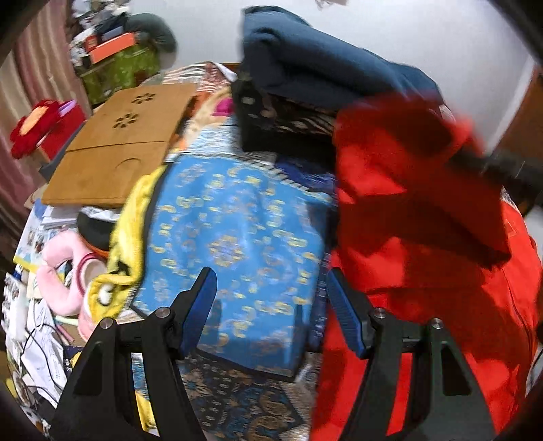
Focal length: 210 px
Question: Can you tell if the yellow cloth at (x=129, y=237) is closer to the camera than the point at (x=184, y=51)? Answer yes or no.
Answer: yes

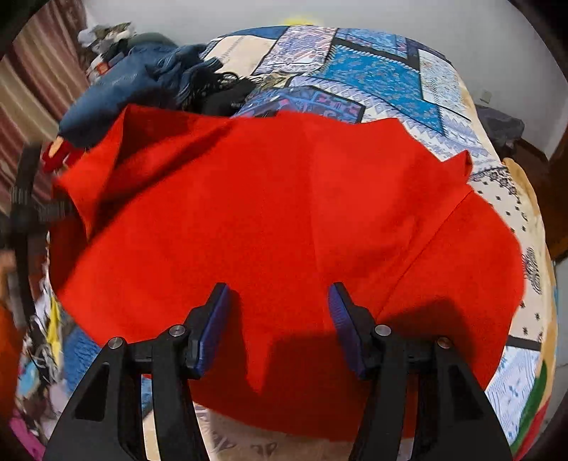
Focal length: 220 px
Question: Can you tell if the point at (x=330, y=253) is closer to the camera than the bed at (x=398, y=71)? Answer yes or no.
Answer: yes

